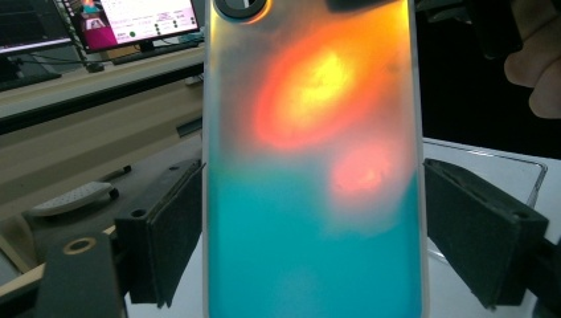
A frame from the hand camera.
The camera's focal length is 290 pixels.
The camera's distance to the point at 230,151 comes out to 8.8 centimeters.
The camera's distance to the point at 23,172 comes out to 108.0 centimeters.
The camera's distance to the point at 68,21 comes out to 134.9 centimeters.
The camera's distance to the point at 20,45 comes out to 125.5 centimeters.
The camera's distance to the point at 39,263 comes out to 130.6 centimeters.
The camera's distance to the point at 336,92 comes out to 9.1 centimeters.
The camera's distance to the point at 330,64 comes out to 9.2 centimeters.
